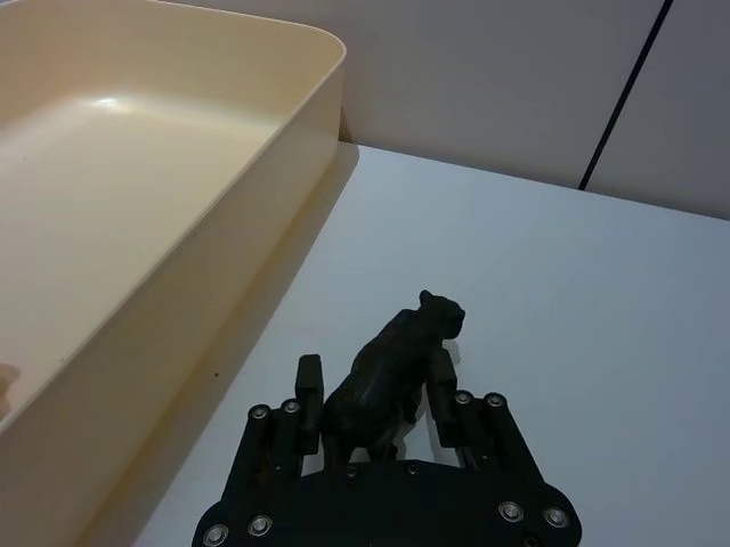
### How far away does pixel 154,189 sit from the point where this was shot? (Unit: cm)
30.6 centimeters.

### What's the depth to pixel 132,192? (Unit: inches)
11.9 inches.

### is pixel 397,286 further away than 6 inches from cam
Yes.

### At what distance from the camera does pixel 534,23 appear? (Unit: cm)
28.3 centimeters.

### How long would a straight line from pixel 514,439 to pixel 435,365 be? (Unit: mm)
39 millimeters.

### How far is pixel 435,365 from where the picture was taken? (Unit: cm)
16.7 centimeters.

